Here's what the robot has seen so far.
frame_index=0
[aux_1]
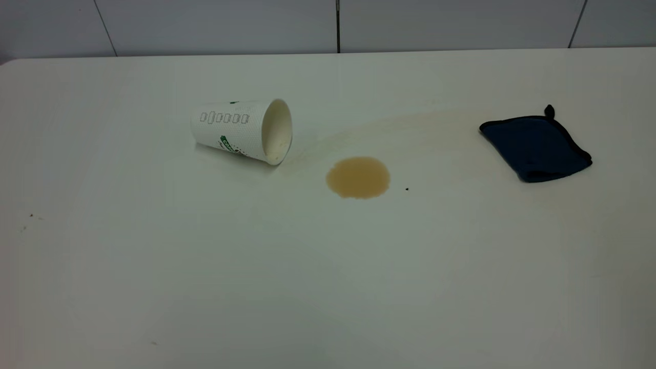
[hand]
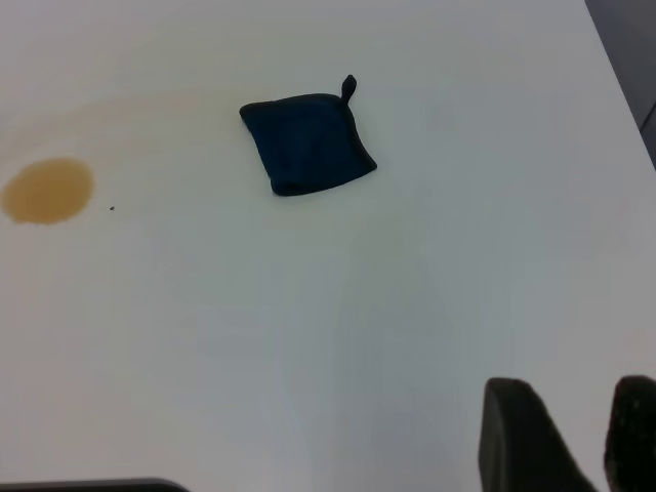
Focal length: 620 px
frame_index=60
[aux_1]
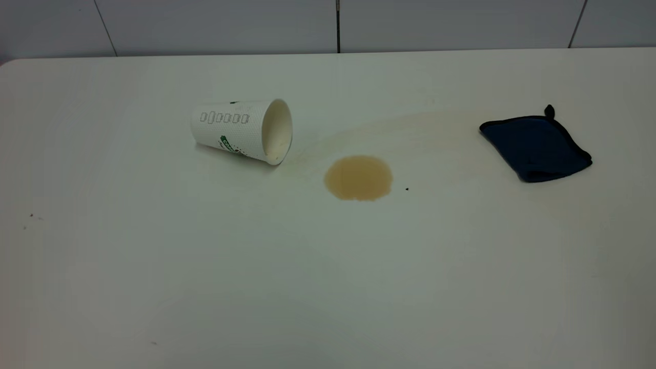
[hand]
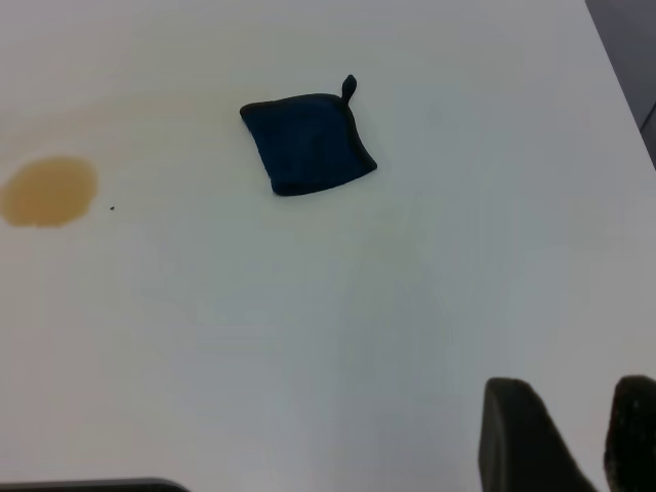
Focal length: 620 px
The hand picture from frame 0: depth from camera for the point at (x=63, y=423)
approx. 47.6 cm

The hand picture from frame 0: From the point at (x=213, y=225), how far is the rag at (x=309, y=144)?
approx. 12.7 cm

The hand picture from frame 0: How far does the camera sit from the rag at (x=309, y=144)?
approx. 61.4 cm

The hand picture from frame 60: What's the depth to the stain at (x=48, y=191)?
approx. 59.2 cm

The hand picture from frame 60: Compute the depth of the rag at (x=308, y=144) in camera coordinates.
approx. 61.4 cm

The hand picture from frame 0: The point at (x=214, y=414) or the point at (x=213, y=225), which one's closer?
the point at (x=214, y=414)

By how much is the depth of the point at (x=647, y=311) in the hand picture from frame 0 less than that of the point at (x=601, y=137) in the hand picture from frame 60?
10.2 cm

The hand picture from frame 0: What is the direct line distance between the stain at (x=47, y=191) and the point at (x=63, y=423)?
approx. 22.9 cm

